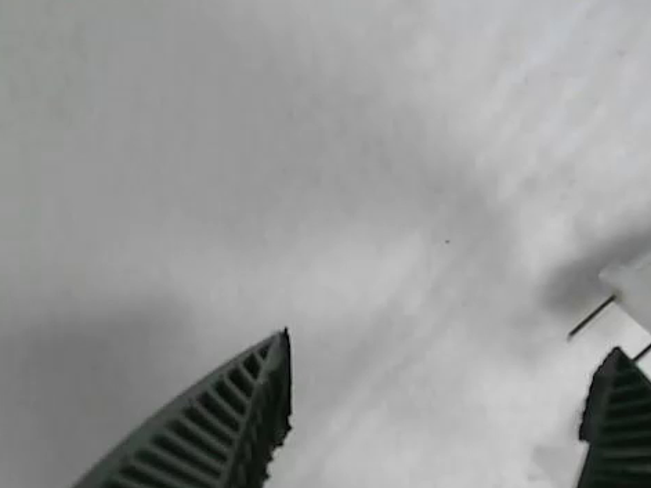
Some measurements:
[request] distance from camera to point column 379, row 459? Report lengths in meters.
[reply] Estimated at 0.15 metres.
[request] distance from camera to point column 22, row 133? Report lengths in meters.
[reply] Estimated at 0.15 metres.
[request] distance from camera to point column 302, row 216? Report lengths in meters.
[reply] Estimated at 0.15 metres.
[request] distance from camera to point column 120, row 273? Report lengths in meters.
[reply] Estimated at 0.15 metres.
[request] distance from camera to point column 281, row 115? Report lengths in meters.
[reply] Estimated at 0.14 metres.
